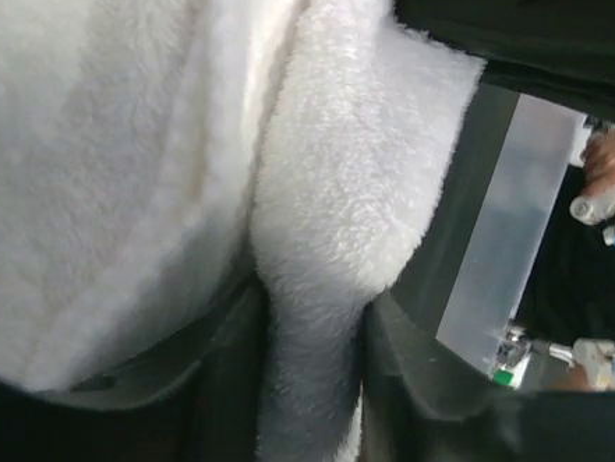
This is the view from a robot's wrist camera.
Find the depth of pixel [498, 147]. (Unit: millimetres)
~384mm
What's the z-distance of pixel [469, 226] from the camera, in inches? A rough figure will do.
~15in
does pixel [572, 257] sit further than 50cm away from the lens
yes
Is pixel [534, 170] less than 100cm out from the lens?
yes
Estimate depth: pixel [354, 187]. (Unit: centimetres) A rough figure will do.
~12cm
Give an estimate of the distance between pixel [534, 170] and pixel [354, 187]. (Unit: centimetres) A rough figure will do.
~47cm
